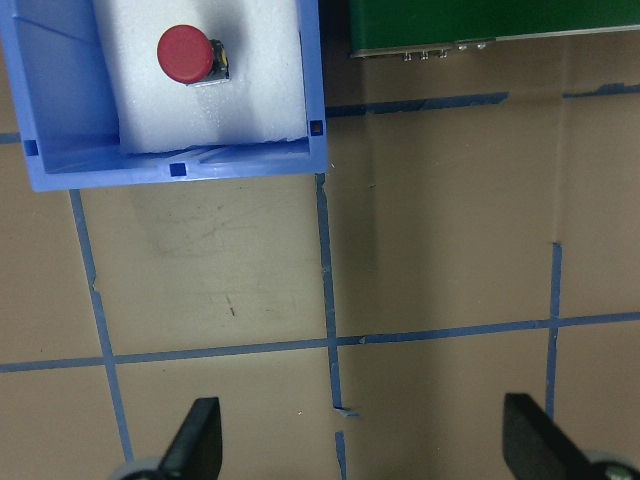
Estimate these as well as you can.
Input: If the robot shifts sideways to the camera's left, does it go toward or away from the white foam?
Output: toward
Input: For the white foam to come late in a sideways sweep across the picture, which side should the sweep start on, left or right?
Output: right
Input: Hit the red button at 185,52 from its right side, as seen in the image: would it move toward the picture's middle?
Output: no
